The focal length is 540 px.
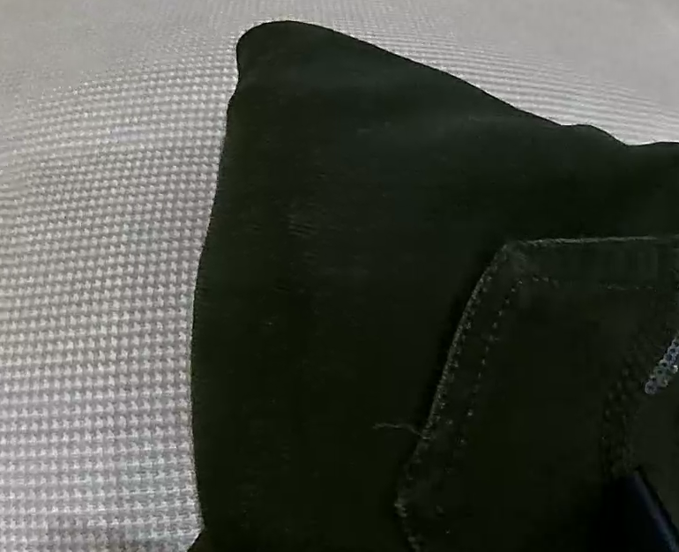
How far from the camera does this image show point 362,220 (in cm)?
13.6

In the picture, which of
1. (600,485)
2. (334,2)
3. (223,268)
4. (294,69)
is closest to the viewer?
(600,485)

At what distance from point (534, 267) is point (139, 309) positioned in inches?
3.98

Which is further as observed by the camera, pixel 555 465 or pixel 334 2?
pixel 334 2

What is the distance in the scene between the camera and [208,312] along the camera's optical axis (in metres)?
0.13

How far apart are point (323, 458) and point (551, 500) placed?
0.05 metres

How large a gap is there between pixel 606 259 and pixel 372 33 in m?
0.13

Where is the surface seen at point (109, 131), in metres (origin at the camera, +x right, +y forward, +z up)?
(-0.077, 0.163, 0.047)

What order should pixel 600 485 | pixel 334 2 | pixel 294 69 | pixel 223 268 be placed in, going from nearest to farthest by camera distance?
1. pixel 600 485
2. pixel 223 268
3. pixel 294 69
4. pixel 334 2

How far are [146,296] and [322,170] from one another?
0.06 metres

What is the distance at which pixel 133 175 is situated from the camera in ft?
0.51

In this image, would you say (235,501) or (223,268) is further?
(223,268)

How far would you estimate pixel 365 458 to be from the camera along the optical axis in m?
0.11

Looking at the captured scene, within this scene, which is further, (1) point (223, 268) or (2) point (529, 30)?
(2) point (529, 30)

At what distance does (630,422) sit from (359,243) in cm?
7.9

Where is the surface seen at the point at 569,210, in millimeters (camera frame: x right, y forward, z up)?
(61, 136, 18)

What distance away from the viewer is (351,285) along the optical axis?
0.13 m

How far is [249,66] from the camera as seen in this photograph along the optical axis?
0.17m

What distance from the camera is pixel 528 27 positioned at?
22.6 cm

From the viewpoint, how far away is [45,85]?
0.562 feet

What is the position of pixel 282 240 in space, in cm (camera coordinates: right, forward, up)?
(-1.4, 13.4, 0.9)

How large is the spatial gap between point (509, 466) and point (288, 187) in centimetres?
8.8

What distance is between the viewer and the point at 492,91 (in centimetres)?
19.5
